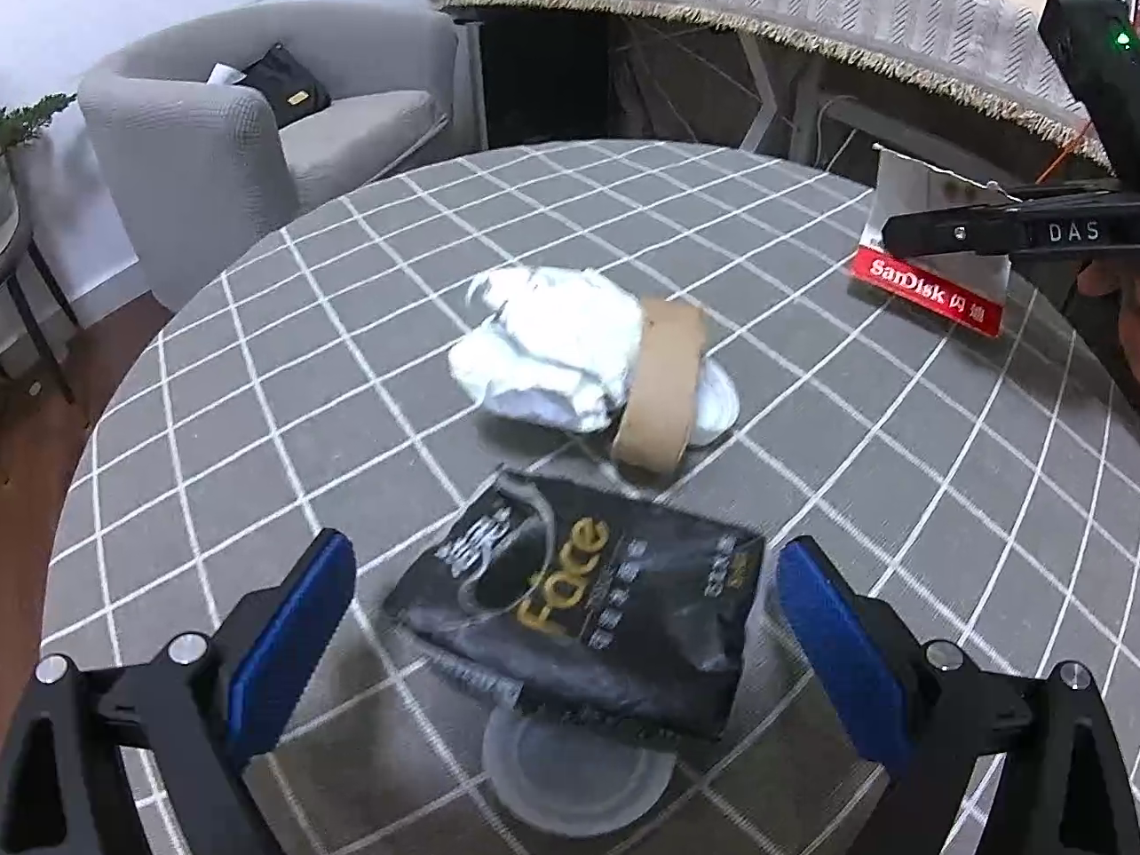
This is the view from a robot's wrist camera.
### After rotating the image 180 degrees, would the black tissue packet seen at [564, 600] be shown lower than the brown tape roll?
no

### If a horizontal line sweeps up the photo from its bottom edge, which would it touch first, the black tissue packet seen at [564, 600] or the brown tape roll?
the black tissue packet

